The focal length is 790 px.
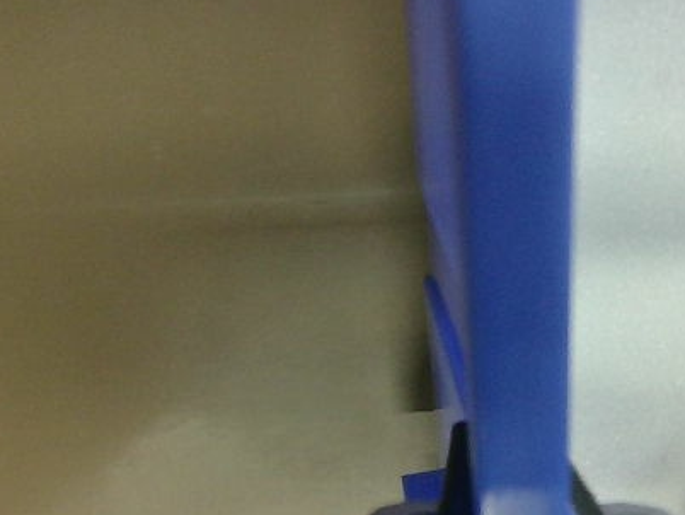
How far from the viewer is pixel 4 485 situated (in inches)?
10.37

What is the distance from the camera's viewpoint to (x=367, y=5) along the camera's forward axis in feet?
0.68

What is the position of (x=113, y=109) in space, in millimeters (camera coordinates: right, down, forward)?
(-61, -40, 218)

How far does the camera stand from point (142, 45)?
211 mm

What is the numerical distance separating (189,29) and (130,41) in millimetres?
16

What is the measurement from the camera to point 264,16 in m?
0.21

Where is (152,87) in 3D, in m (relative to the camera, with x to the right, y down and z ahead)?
(-0.050, -0.045, 0.215)

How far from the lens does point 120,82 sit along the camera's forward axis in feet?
0.70

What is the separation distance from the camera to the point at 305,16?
0.682 feet

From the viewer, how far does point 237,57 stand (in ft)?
0.70

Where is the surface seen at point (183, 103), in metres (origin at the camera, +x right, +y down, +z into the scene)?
(-0.043, -0.042, 0.217)

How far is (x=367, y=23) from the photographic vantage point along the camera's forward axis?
8.19 inches

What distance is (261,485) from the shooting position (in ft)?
0.86
